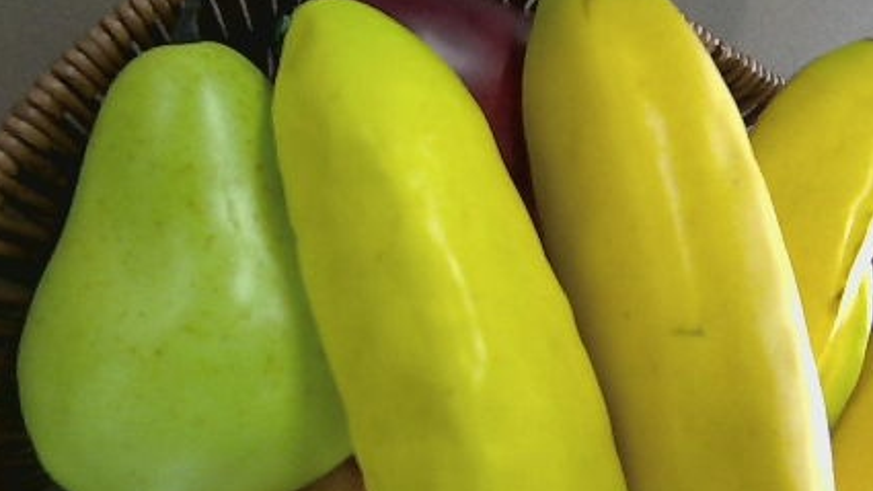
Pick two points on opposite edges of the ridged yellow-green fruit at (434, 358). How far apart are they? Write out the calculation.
True size ≈ 4.0 cm
Edge pixels: (337, 383), (574, 324)
Size in the image = sqrt((574 - 337)^2 + (383 - 324)^2) = 244 px
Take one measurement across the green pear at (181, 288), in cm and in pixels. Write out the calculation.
True size ≈ 5.0 cm
Edge pixels: (27, 323), (294, 263)
Size in the image = sqrt((294 - 27)^2 + (323 - 263)^2) = 274 px
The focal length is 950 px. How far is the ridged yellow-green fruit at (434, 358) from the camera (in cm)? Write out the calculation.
Depth = focal length * true size / size in the image = 950 * 4.0 / 244 = 15.6 cm
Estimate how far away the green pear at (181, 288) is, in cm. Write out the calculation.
Depth = focal length * true size / size in the image = 950 * 5.0 / 274 = 17.3 cm
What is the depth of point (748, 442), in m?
0.152
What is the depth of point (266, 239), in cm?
16.6
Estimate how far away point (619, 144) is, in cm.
16.7
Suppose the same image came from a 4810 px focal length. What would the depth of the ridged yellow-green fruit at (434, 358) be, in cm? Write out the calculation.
Depth = focal length * true size / size in the image = 4810 * 4.0 / 244 = 78.9 cm
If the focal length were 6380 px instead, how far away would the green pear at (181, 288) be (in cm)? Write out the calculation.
Depth = focal length * true size / size in the image = 6380 * 5.0 / 274 = 116.4 cm
